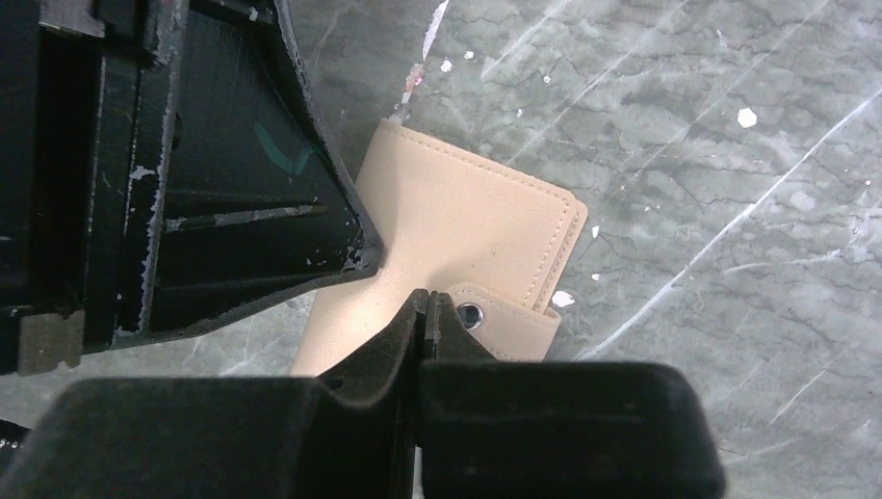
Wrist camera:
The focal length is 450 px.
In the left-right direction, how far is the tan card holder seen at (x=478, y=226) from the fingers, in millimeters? Maybe 16 mm right.
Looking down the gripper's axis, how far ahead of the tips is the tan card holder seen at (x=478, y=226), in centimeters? That'd be 2.3 cm.
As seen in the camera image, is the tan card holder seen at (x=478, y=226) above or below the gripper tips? The tan card holder seen at (x=478, y=226) appears above the gripper tips in the camera image.
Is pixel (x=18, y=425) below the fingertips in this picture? Yes.
